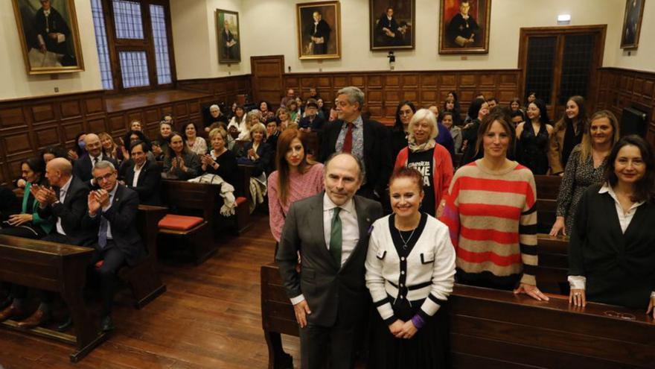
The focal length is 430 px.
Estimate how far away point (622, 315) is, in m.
2.055
